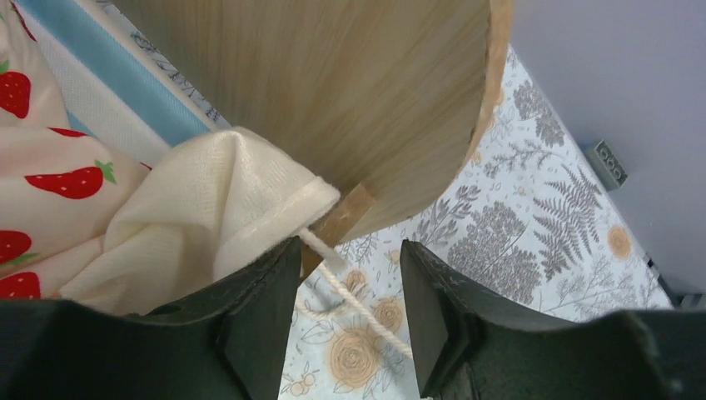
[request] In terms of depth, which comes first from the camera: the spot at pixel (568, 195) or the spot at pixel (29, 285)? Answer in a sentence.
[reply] In the comparison between the spot at pixel (568, 195) and the spot at pixel (29, 285), the closer to the camera is the spot at pixel (29, 285).
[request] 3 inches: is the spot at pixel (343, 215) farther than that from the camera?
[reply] yes
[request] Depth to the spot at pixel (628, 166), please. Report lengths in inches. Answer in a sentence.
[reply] Along the camera's viewing axis, the spot at pixel (628, 166) is 18.7 inches out.
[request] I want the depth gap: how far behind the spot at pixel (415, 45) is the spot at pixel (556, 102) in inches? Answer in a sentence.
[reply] Taking the spot at pixel (415, 45) as the reference, the spot at pixel (556, 102) is farther away by 15.7 inches.
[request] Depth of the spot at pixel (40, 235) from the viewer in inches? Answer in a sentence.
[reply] The spot at pixel (40, 235) appears at a camera distance of 3.8 inches.
